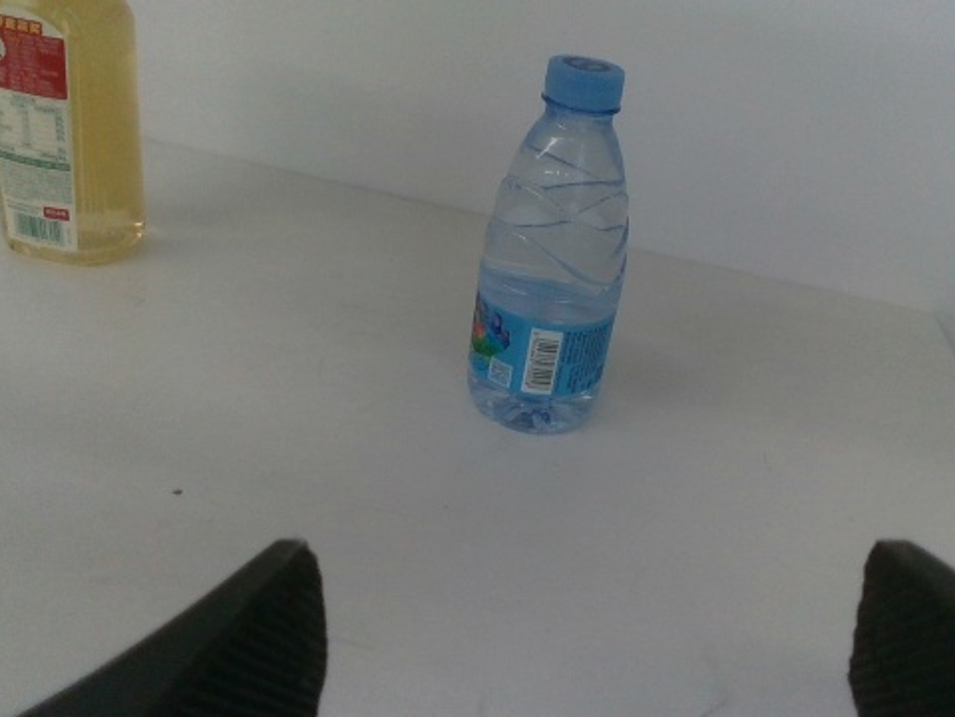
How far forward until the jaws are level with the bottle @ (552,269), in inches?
10.7 in

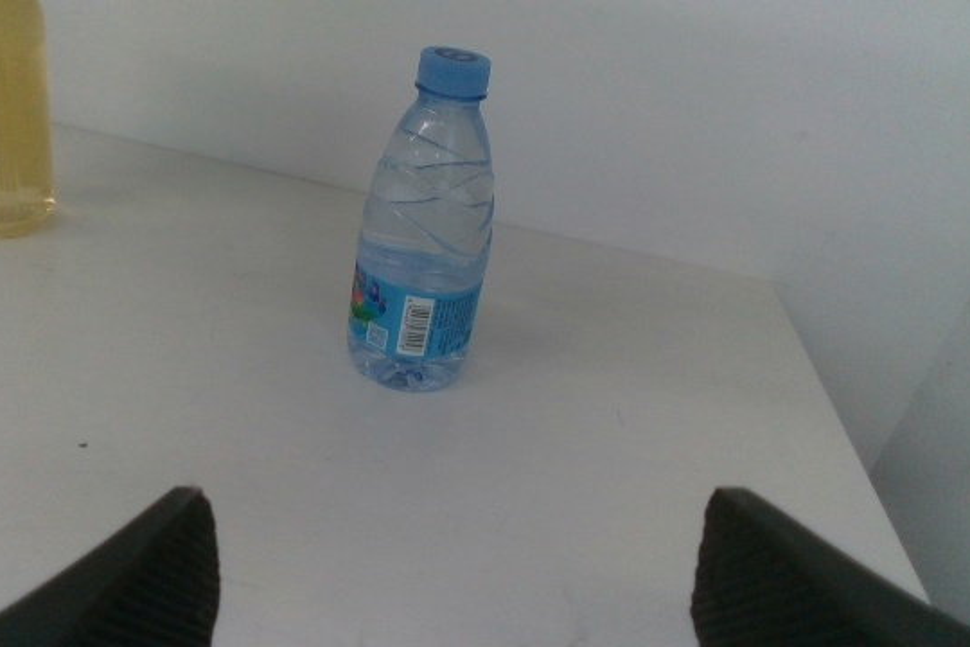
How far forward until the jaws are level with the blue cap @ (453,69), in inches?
10.5 in

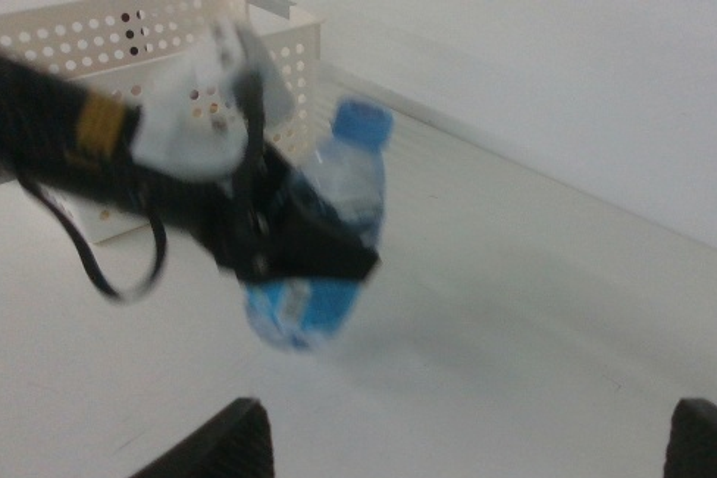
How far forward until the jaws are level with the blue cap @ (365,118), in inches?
9.7 in

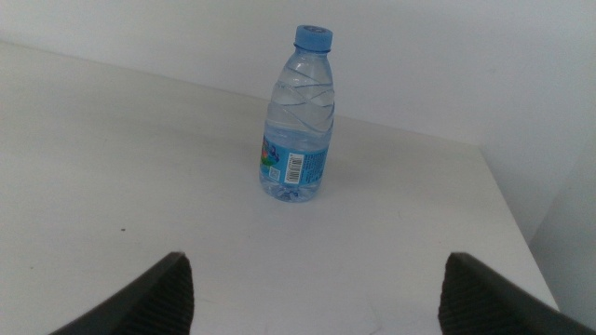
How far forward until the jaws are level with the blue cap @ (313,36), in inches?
10.5 in

